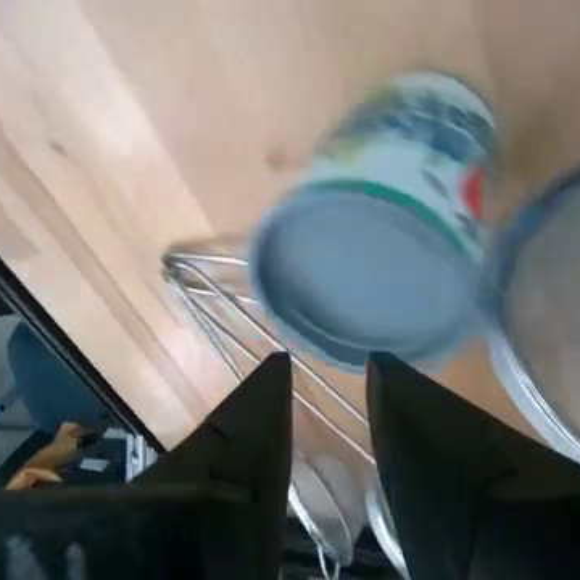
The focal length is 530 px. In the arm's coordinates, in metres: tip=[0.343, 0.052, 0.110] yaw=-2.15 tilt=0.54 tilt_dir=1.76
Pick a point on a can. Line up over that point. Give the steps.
Can: at (376, 242)
Spot straight below the gripper: (375, 287)
Gap right in the image ≈ -0.002 m
Gap up in the image ≈ 0.012 m
Image right, in the arm's axes = (cos(yaw), sin(yaw)) = (cos(-2.15), sin(-2.15)) = (-0.547, -0.837)
Image up, in the arm's axes = (-sin(yaw), cos(yaw)) = (0.837, -0.547)
Move = gap right · image right + gap up · image up = -0.002 · (-0.547, -0.837) + 0.012 · (0.837, -0.547) = (0.011, -0.005) m
Target = tip + move = (0.343, 0.052) + (0.011, -0.005) = (0.354, 0.047) m
Length of the move = √(0.011² + (-0.005)²) = 0.012 m
Lined up already (within 0.02 m)? 0.012 < 0.02, so yes
